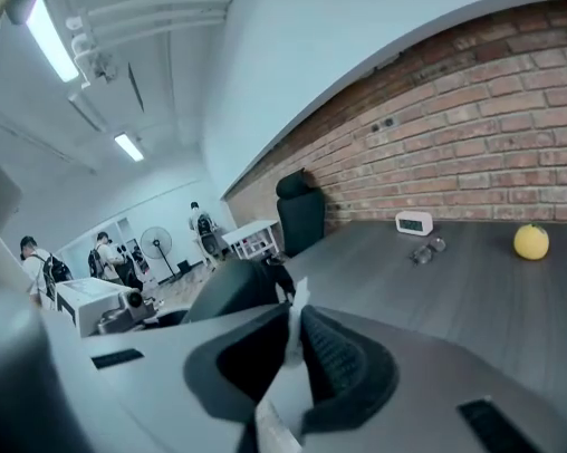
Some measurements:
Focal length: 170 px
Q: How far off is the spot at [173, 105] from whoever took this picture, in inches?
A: ~92.8 inches
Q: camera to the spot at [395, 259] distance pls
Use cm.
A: ~45.6 centimeters
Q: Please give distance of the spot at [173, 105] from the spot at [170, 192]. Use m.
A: ~2.191 meters
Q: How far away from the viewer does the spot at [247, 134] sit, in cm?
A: ~139.5 centimeters
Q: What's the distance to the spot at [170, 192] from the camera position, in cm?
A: ~388.9 centimeters
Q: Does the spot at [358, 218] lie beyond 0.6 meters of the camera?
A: Yes
